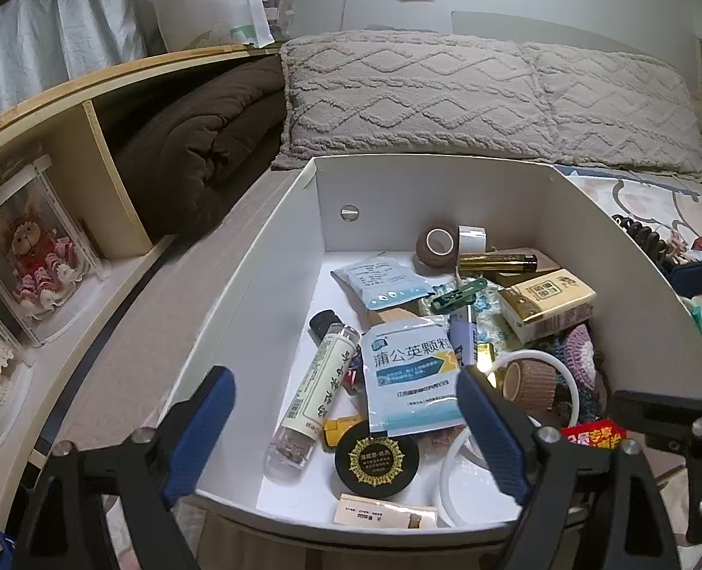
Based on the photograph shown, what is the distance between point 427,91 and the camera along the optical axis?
1.943 feet

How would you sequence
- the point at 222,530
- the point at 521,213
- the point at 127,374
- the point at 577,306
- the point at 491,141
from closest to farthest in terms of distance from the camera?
1. the point at 222,530
2. the point at 577,306
3. the point at 127,374
4. the point at 521,213
5. the point at 491,141

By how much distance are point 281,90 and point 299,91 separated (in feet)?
0.161

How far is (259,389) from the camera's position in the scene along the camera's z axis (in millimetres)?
178

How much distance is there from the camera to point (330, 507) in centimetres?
15.7

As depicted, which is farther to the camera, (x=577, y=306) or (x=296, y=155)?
(x=296, y=155)

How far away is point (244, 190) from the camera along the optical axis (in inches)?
21.67

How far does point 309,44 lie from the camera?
608 millimetres

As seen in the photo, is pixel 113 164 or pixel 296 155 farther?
pixel 296 155

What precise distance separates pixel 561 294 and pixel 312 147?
57.7 centimetres

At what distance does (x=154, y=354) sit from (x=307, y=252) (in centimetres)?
19.6

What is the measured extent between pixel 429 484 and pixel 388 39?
0.835 meters

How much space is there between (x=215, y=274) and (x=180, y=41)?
2.244 feet

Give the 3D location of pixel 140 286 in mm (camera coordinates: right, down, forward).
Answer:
(-301, 2, 384)

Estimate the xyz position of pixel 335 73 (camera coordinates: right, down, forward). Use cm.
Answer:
(-3.1, -47.9, 60.2)

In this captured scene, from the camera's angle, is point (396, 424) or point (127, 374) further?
point (127, 374)

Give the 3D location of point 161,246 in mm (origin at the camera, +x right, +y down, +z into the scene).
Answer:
(-283, -57, 412)

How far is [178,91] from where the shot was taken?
19.73 inches

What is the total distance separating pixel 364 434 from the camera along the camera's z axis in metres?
0.167

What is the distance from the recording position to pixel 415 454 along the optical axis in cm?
15.8

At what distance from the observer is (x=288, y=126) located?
65.3 centimetres

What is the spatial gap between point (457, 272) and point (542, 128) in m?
0.582

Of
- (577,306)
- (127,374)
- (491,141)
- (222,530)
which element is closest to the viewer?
(222,530)
